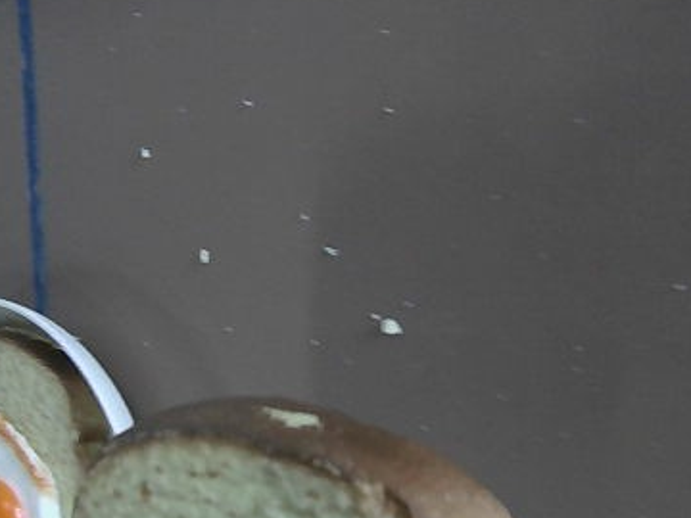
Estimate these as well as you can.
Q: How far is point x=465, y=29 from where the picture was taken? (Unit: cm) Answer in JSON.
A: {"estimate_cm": 30.5}
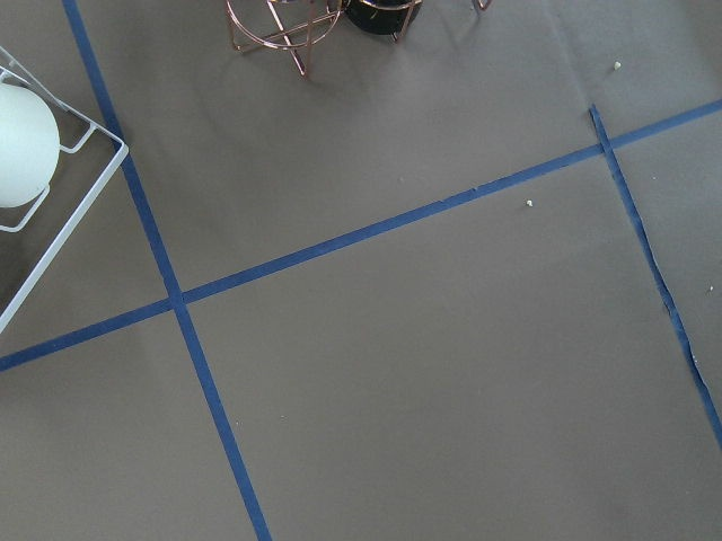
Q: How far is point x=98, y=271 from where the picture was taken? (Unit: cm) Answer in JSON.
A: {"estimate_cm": 40.5}
